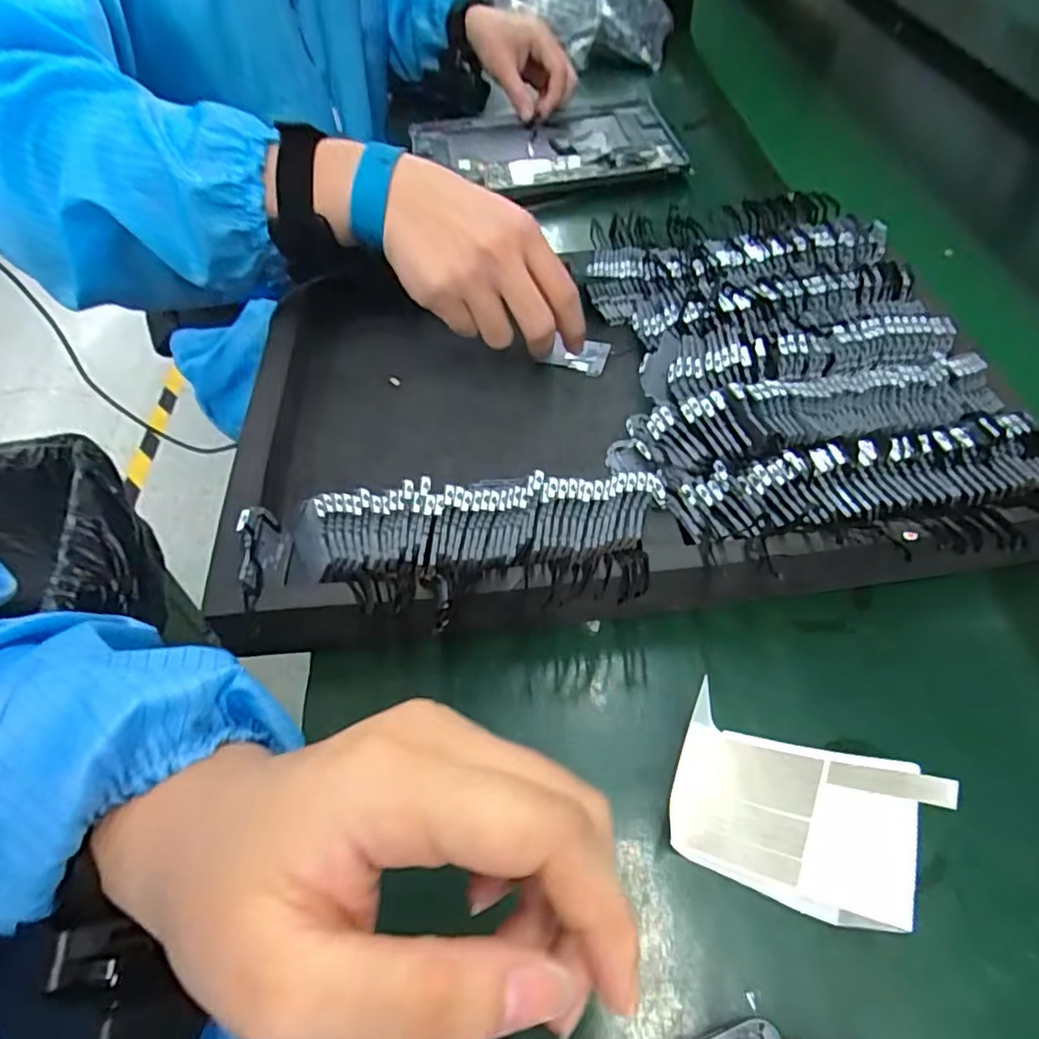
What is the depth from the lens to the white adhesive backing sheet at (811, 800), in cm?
24.3
